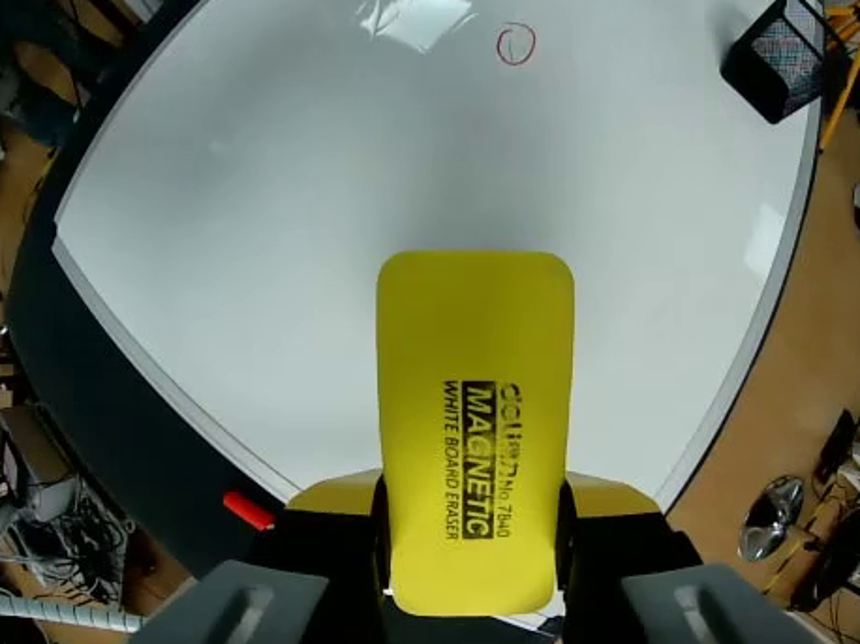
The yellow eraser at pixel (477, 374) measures 2 inches across.
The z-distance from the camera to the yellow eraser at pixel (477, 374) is 4 inches.
